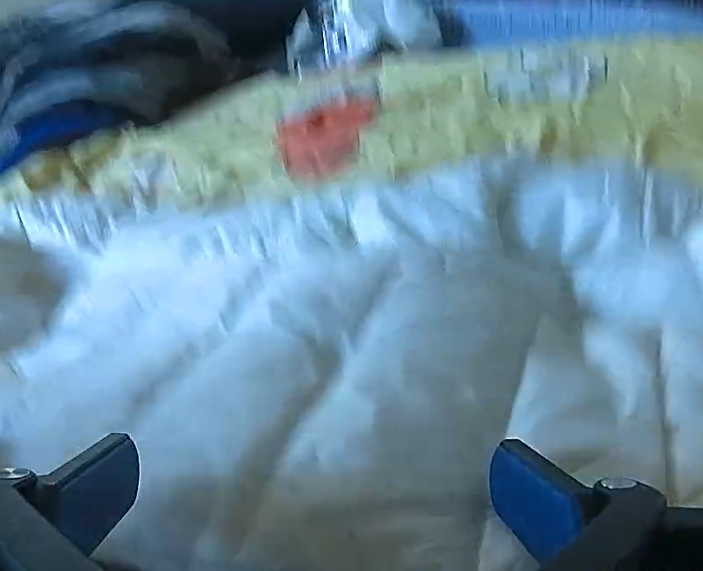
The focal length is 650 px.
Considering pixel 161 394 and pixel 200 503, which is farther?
pixel 161 394

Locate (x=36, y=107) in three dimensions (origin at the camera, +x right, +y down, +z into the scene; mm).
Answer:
(-355, -203, 656)

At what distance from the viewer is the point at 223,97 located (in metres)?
0.687

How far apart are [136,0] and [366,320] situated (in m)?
0.854

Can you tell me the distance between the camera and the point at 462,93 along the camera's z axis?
515 millimetres

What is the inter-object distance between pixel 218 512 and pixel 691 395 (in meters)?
0.139

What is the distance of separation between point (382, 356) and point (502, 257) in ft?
0.231

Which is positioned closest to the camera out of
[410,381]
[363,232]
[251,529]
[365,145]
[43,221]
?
[251,529]

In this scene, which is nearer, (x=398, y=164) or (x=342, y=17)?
(x=398, y=164)

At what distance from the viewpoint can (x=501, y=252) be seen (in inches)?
9.69

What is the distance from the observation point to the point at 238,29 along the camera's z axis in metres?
0.820

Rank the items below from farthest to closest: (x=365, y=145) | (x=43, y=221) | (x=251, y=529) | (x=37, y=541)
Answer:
1. (x=365, y=145)
2. (x=43, y=221)
3. (x=251, y=529)
4. (x=37, y=541)

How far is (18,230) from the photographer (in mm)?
388

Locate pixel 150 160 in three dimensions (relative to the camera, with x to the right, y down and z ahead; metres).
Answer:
(-0.182, -0.114, 0.564)

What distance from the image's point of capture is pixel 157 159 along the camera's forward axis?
1.839 feet

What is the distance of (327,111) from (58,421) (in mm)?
408

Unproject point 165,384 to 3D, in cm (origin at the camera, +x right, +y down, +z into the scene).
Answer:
(-6.3, 3.3, 21.2)

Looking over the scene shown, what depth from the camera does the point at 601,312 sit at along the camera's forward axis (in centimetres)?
21.5

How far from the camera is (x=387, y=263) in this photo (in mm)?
236

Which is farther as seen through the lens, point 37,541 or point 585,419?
point 585,419

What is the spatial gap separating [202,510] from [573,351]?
12.1 centimetres

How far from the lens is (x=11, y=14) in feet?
5.574
